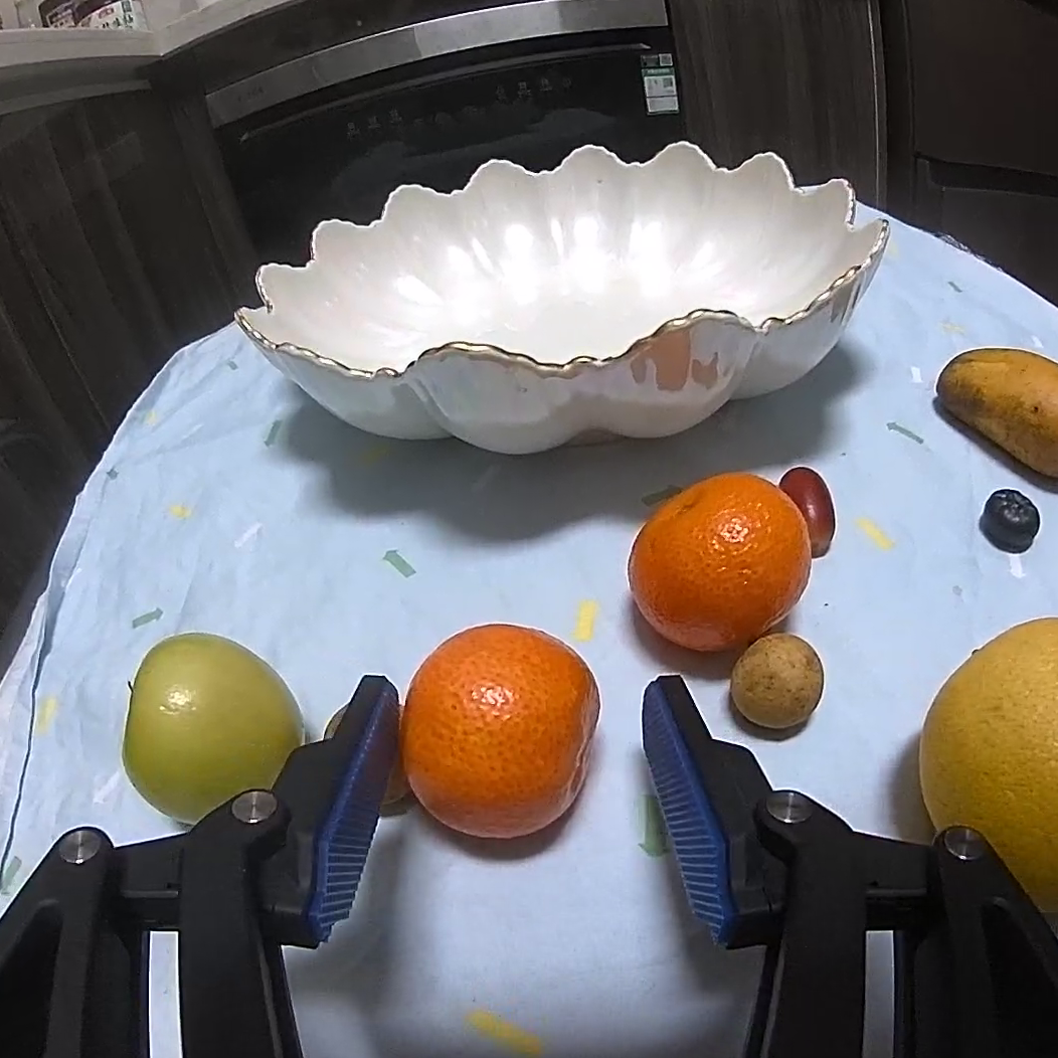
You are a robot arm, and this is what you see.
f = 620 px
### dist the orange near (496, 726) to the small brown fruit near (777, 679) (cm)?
Straight line: 6.3cm.

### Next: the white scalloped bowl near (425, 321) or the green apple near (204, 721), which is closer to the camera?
The green apple is closest.

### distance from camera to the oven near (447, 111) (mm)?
About 628mm from the camera.

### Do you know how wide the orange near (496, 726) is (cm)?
3.7cm

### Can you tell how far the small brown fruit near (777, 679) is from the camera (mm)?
I'd estimate 124mm.

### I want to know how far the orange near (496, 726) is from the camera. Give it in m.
0.105m from the camera.

